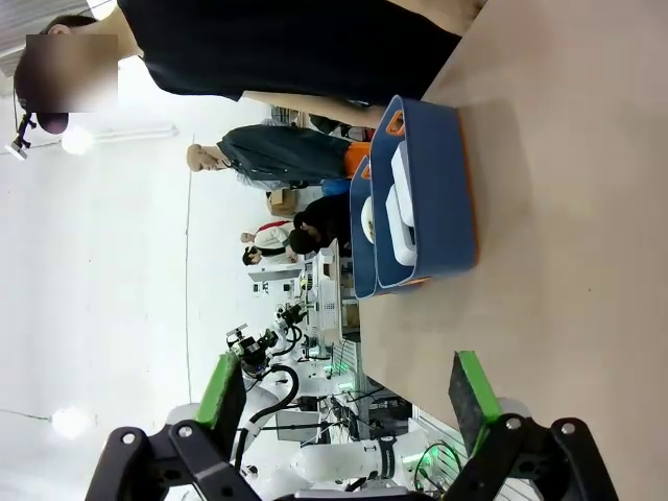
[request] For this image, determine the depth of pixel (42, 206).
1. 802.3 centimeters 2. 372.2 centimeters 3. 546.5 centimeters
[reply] 2.
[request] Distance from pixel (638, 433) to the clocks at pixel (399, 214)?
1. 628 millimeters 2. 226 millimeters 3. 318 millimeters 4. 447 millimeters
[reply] 4.
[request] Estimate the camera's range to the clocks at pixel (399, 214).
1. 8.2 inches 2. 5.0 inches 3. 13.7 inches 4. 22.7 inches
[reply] 4.
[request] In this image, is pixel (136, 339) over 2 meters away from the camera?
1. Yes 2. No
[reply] 1.
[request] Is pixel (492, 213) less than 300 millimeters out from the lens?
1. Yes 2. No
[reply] 2.
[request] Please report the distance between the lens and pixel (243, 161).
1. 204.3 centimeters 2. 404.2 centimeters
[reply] 1.
